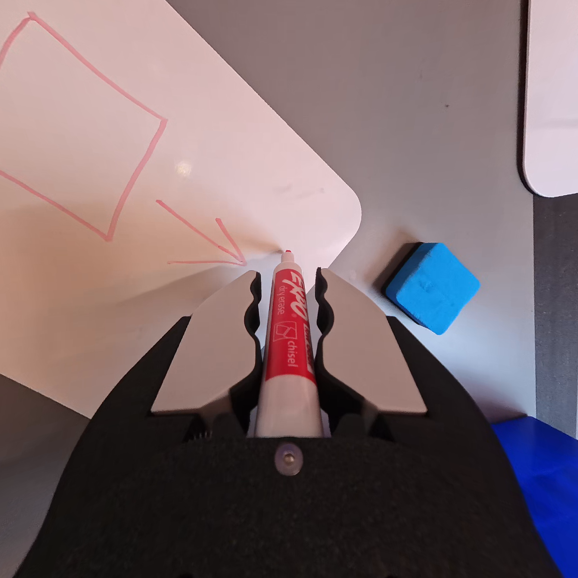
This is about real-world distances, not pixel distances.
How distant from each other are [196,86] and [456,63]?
0.555ft

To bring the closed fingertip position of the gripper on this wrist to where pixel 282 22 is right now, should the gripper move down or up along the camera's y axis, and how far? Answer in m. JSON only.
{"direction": "up", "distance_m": 0.146}

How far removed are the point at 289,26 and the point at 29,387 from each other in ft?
0.890

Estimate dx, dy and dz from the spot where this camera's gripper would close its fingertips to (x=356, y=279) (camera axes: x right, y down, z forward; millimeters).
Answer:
(50, 2, 34)

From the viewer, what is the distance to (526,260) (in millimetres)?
199

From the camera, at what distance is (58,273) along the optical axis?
0.145 metres

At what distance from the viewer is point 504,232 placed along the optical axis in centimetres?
19.1

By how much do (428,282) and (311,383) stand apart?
0.133 meters

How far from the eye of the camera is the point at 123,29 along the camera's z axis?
129 mm

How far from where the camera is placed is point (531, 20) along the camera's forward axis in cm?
15.9

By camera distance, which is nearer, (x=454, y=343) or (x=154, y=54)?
(x=154, y=54)

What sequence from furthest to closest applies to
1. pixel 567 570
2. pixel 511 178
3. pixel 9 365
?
pixel 511 178 > pixel 9 365 > pixel 567 570

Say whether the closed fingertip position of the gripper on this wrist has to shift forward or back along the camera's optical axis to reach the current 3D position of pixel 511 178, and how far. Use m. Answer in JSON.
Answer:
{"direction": "forward", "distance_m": 0.039}

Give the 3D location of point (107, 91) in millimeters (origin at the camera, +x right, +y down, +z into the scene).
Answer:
(-99, -108, 132)

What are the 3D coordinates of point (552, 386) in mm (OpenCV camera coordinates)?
(251, 93, 230)

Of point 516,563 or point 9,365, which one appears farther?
point 9,365

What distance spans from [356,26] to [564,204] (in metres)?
0.208

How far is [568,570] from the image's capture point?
0.392 feet

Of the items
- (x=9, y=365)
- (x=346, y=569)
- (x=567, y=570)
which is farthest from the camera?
(x=9, y=365)

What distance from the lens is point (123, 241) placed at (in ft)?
0.483

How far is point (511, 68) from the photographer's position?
0.168 m

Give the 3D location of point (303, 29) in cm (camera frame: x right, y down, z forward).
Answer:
(0.9, -15.3, 14.3)

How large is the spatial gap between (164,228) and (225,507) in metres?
0.146

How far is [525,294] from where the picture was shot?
0.206m

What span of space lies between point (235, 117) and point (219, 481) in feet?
0.565

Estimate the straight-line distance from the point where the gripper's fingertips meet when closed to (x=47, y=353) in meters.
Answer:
0.158
